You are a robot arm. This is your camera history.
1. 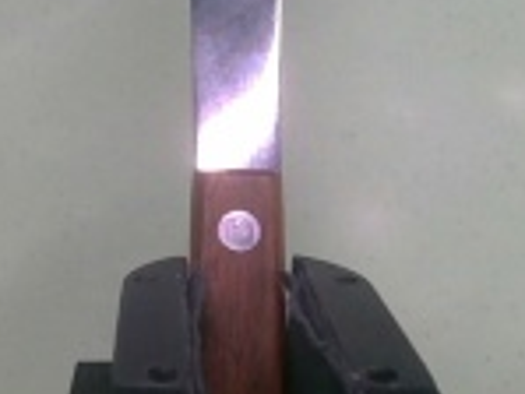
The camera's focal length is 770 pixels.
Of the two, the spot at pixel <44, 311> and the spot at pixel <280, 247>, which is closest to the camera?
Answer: Between the spot at pixel <44, 311> and the spot at pixel <280, 247>, the one that comes first in depth is the spot at pixel <280, 247>.
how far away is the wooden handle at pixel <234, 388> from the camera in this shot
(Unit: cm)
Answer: The distance from the camera to the wooden handle at pixel <234, 388> is 8.9 centimetres.
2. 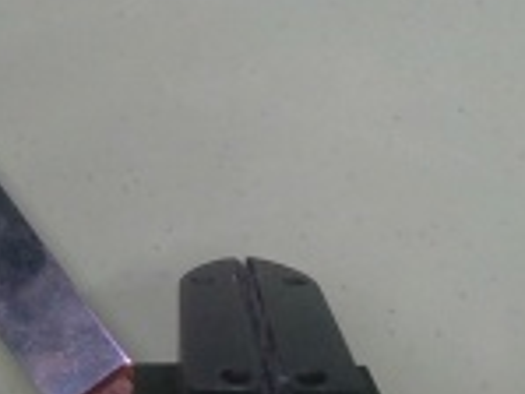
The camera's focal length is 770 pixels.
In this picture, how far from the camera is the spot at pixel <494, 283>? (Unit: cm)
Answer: Along the camera's viewing axis, the spot at pixel <494, 283> is 12.4 centimetres out.
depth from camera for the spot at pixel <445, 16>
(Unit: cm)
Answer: In camera coordinates, the spot at pixel <445, 16> has a depth of 14.5 centimetres.
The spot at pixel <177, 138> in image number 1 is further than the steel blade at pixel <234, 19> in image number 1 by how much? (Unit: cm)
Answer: How much farther the spot at pixel <177, 138> in image number 1 is than the steel blade at pixel <234, 19> in image number 1 from the camera: 5.6 centimetres.
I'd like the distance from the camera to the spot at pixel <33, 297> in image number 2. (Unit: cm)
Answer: From the lens, the spot at pixel <33, 297> in image number 2 is about 9.7 centimetres away.
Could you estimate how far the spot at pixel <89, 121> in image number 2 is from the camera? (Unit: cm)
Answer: The spot at pixel <89, 121> in image number 2 has a depth from the camera of 13.1 centimetres.
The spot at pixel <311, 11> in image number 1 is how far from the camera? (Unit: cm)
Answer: The distance from the camera to the spot at pixel <311, 11> in image number 1 comes out to 17.6 centimetres.
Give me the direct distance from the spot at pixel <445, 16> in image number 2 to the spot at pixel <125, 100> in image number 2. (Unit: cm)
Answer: The distance from the spot at pixel <445, 16> in image number 2 to the spot at pixel <125, 100> in image number 2 is 5.9 centimetres.
